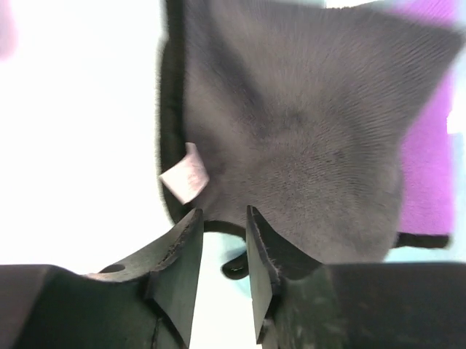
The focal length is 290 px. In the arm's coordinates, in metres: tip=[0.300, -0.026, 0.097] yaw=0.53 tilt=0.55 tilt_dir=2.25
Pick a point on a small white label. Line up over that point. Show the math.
Small white label: at (186, 178)
Spot straight below the gripper: (232, 186)
Error right in the picture ≈ -0.027 m
Error up in the picture ≈ 0.009 m
Picture right, in the arm's axes = (cos(yaw), sin(yaw)) = (cos(0.53), sin(0.53)) = (0.863, 0.506)
Picture up, in the arm's axes = (-sin(yaw), cos(yaw)) = (-0.506, 0.863)
Move = error right · picture right + error up · picture up = -0.027 · (0.863, 0.506) + 0.009 · (-0.506, 0.863) = (-0.028, -0.006) m
Goal = tip + move = (0.300, -0.026) + (-0.028, -0.006) = (0.272, -0.032) m
Length of the move = √((-0.028)² + (-0.006)²) = 0.029 m
Lined up before moving (within 0.02 m)? 0.029 ≥ 0.02, so no
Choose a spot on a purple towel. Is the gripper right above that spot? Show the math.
Purple towel: at (427, 200)
Spot straight below the gripper: (232, 186)
Error right in the picture ≈ 0.117 m
Error up in the picture ≈ -0.004 m
Picture right, in the arm's axes = (cos(yaw), sin(yaw)) = (cos(0.53), sin(0.53)) = (0.863, 0.506)
Picture up, in the arm's axes = (-sin(yaw), cos(yaw)) = (-0.506, 0.863)
Move = error right · picture right + error up · picture up = 0.117 · (0.863, 0.506) + (-0.004) · (-0.506, 0.863) = (0.103, 0.056) m
Goal = tip + move = (0.300, -0.026) + (0.103, 0.056) = (0.403, 0.030) m
Length of the move = √(0.103² + 0.056²) = 0.117 m
Lined up (within 0.02 m)? 0.117 ≥ 0.02, so no
